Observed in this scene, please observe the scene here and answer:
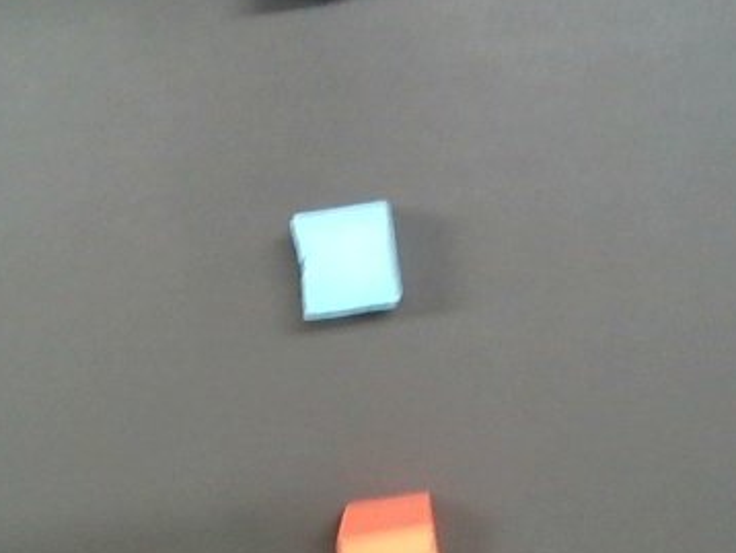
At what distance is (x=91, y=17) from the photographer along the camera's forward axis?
0.551m

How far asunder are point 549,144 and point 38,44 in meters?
0.354

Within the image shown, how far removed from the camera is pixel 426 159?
21.57 inches

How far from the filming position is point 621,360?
1.804 feet

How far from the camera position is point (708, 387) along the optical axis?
54.8 centimetres

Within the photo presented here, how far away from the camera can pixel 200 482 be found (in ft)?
1.867

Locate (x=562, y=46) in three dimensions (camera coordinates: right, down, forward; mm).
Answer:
(129, -152, 539)

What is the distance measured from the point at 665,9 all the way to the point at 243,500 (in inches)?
17.50

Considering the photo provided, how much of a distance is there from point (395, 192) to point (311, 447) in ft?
0.622

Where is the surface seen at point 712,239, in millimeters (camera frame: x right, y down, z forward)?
(235, -25, 542)

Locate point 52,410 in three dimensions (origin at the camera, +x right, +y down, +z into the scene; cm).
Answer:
(-22.8, 9.7, 57.0)

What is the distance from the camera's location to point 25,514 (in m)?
0.577

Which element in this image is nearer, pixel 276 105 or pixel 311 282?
pixel 311 282

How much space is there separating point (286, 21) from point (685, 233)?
1.000 ft

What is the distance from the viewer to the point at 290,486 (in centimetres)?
56.6

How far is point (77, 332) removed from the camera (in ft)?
1.856

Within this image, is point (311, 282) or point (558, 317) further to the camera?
point (558, 317)

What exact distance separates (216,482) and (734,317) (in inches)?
15.09

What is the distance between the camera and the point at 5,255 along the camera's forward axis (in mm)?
565

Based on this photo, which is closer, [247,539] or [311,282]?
[311,282]

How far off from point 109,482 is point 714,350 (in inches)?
17.37
